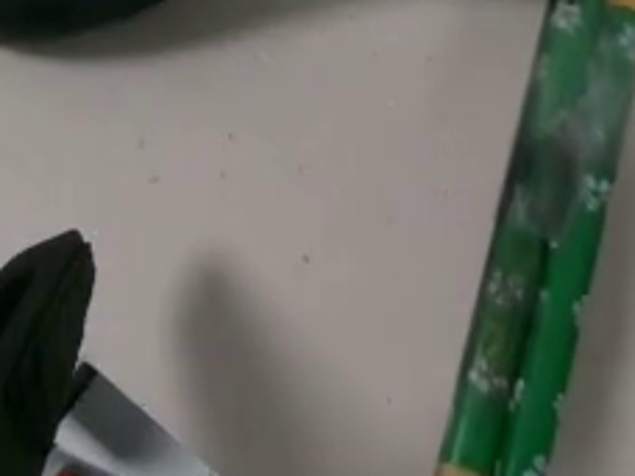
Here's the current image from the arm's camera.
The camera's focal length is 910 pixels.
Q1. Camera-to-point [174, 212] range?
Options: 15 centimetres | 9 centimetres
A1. 15 centimetres

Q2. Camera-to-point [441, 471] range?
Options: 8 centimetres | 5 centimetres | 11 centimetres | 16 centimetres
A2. 11 centimetres

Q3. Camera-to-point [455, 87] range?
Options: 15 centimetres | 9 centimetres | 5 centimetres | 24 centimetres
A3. 15 centimetres

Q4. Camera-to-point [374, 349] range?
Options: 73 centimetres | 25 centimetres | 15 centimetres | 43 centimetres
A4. 15 centimetres

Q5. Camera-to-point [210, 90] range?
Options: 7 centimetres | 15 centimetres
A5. 15 centimetres

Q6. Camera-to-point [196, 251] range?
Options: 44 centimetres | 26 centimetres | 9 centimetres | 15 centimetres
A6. 15 centimetres

